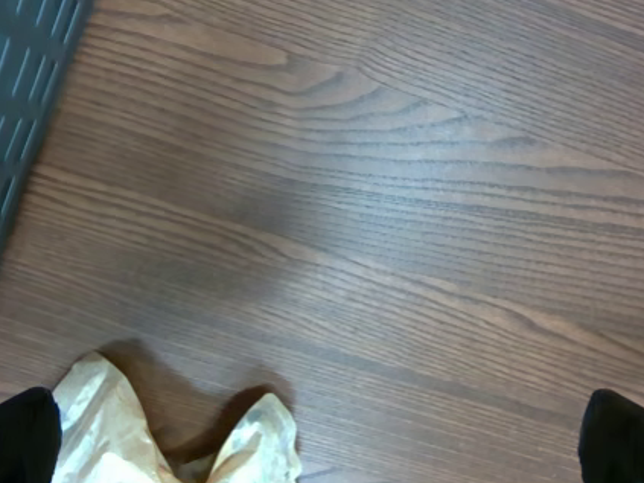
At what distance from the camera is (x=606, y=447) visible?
0.280 feet

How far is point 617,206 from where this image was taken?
37.0cm

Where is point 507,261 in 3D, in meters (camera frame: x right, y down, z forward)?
(0.138, 0.015, 0.370)

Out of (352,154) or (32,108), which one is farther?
(352,154)

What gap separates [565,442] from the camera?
395mm

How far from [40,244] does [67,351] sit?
8.0cm

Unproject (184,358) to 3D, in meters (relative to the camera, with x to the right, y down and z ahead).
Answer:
(-0.101, 0.087, 0.363)

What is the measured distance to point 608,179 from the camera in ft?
1.202

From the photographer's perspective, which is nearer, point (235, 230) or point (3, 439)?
point (3, 439)

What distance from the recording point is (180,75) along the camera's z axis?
335 mm

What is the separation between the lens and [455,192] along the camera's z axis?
360 millimetres

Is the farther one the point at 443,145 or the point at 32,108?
the point at 443,145

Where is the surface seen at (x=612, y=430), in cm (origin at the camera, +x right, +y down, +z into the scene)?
(4.9, 3.2, 8.4)

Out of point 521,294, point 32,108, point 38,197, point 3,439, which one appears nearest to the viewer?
point 3,439

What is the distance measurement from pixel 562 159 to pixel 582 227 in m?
0.054

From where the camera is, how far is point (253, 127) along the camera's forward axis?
0.343 meters

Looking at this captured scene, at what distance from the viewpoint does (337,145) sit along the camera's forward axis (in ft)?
1.146

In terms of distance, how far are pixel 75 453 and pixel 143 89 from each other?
0.246 metres

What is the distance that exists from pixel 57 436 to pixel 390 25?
32.5 cm

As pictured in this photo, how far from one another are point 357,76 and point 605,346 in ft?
0.919

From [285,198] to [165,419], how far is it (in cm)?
18.9

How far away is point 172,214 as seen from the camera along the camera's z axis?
1.142 ft

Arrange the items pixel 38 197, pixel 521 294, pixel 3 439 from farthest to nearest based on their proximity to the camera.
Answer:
pixel 521 294, pixel 38 197, pixel 3 439
